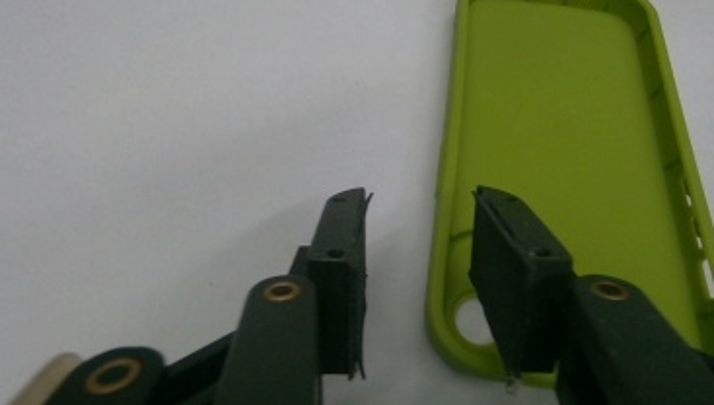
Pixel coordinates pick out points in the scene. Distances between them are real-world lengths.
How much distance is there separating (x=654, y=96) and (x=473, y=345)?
11.3cm

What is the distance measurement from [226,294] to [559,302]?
88 millimetres

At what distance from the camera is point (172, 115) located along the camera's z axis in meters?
0.151

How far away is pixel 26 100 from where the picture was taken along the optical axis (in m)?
0.154

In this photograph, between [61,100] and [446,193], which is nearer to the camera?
[446,193]

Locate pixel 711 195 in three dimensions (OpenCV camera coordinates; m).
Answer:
(0.117, -0.002, 0.133)

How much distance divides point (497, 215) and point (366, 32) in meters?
0.117

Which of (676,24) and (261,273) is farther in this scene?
(676,24)

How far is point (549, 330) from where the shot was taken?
0.222 feet

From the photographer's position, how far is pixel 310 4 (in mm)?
178

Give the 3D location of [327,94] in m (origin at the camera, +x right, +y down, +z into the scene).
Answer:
(-0.010, -0.039, 0.155)

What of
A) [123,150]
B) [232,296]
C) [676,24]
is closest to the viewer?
[232,296]

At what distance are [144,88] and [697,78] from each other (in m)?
0.211

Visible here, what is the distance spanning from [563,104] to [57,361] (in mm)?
174

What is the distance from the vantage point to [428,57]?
16.3 centimetres

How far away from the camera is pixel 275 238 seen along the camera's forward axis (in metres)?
0.128

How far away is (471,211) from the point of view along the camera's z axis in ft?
0.422

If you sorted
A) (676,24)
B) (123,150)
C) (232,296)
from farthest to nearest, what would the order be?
(676,24), (123,150), (232,296)

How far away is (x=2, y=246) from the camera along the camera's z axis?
0.419ft

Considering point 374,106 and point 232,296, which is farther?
point 374,106

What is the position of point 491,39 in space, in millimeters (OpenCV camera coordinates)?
(53, -64, 163)

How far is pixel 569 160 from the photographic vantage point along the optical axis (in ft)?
0.452

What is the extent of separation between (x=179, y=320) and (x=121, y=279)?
0.022 metres
